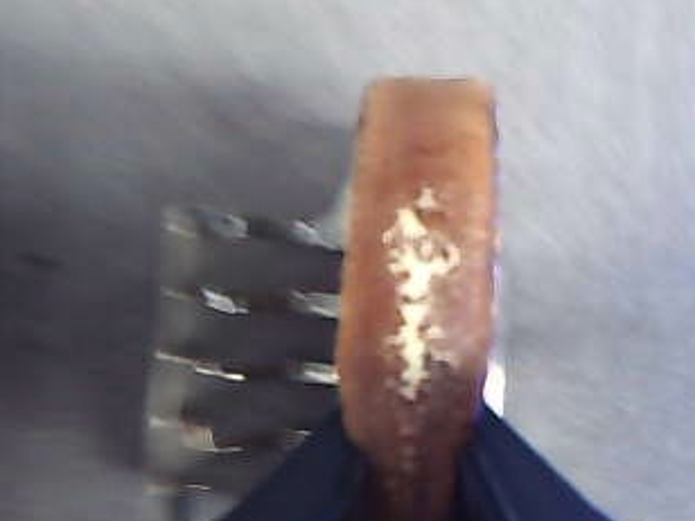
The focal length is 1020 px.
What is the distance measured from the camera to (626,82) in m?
0.276

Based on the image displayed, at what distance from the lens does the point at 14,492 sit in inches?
12.40

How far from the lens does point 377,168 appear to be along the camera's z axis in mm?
114

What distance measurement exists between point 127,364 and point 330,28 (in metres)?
0.115

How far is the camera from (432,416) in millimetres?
110

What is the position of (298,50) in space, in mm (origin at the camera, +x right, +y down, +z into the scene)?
(-14, -61, 297)

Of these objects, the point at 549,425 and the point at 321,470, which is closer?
the point at 321,470

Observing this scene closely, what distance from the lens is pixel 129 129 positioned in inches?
12.12

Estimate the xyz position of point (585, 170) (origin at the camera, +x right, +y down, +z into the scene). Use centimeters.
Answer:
(6.6, -2.5, 27.8)

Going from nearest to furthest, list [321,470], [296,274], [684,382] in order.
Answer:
[321,470] → [684,382] → [296,274]

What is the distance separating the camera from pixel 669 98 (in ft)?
0.896

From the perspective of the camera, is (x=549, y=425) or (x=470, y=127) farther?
(x=549, y=425)

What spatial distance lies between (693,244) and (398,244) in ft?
0.604

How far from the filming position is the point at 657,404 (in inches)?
10.82

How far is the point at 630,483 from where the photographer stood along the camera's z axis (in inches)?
10.87

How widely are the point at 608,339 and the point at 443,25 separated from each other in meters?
0.099

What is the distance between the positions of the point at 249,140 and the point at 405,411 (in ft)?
0.658

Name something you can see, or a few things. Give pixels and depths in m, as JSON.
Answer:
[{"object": "rack", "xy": [240, 359], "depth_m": 0.300}]
